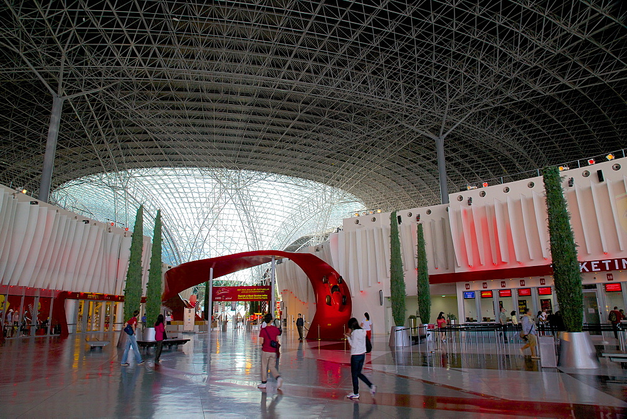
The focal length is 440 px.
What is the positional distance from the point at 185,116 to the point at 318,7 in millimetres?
20159

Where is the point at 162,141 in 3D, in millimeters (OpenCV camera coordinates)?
(-15330, -6887, 44062)

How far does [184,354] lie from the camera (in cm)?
1652

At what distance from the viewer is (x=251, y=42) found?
28.4m

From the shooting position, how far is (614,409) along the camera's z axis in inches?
257

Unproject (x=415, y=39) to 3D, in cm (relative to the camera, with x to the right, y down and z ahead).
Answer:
(683, -1141, 2917)

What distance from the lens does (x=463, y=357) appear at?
1448cm

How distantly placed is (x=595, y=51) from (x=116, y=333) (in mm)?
41745

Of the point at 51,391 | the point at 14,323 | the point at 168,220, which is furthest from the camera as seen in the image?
the point at 168,220

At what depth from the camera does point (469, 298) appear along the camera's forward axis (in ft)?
92.6

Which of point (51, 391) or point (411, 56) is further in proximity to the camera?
point (411, 56)

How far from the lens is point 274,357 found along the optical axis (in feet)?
30.0

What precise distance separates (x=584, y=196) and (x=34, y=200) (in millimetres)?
30656

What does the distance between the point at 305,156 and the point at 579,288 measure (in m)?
37.9

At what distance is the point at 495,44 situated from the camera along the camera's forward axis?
92.9 feet

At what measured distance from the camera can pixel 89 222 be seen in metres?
31.4

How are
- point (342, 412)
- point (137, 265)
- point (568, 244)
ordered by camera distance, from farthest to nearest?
point (137, 265) → point (568, 244) → point (342, 412)

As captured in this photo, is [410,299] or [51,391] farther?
[410,299]

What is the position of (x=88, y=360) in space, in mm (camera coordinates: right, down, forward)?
(-7145, 4800, 13797)

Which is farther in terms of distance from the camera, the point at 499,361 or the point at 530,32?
the point at 530,32

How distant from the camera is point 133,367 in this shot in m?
12.4

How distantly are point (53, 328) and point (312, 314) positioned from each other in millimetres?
20693

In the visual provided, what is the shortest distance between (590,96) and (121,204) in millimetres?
65577
